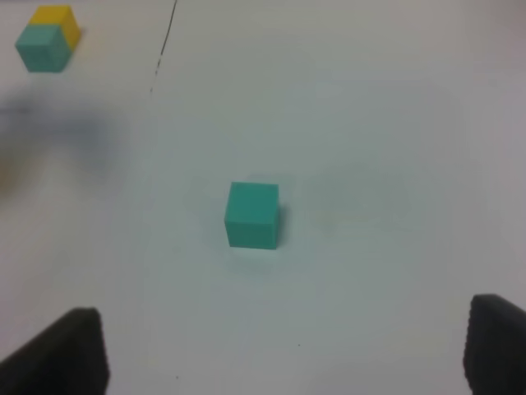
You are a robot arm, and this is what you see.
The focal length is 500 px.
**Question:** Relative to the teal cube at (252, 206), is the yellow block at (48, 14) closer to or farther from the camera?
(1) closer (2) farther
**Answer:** (2) farther

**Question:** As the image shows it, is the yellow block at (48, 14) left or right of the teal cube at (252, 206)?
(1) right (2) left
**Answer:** (2) left

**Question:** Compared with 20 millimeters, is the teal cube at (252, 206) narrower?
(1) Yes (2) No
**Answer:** (2) No

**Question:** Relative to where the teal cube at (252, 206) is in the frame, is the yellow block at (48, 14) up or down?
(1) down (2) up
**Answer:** (2) up

